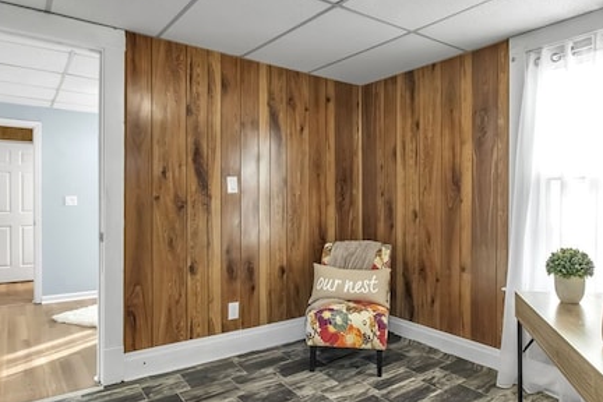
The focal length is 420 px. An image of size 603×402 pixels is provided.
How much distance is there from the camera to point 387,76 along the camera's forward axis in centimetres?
382

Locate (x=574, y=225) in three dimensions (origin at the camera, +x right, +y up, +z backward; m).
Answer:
(1.68, -0.15, -2.40)

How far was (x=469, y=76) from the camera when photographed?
3108 mm

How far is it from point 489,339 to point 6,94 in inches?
215

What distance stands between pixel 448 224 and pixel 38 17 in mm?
3105

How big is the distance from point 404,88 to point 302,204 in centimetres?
139

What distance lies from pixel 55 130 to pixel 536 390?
19.3 ft

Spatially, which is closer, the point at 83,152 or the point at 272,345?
the point at 272,345

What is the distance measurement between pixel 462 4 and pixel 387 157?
1.68 m

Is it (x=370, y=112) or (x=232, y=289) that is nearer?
(x=232, y=289)

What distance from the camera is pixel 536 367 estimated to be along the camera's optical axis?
2523 millimetres

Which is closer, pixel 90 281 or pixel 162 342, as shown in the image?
pixel 162 342

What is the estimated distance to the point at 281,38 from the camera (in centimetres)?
301

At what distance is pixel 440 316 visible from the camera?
333cm

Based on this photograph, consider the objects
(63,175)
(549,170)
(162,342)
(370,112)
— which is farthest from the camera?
(63,175)

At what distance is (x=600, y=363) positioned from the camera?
3.68ft

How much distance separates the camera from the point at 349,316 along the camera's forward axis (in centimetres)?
294

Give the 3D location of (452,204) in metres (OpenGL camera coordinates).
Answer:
(1.22, -0.03, -3.24)

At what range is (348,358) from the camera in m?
3.21

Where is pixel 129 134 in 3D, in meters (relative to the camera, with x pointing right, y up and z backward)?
(-1.17, 0.45, -3.04)

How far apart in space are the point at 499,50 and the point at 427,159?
3.23 ft

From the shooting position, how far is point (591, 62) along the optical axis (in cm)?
235

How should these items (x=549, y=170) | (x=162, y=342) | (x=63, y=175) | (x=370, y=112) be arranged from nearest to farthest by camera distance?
(x=549, y=170), (x=162, y=342), (x=370, y=112), (x=63, y=175)
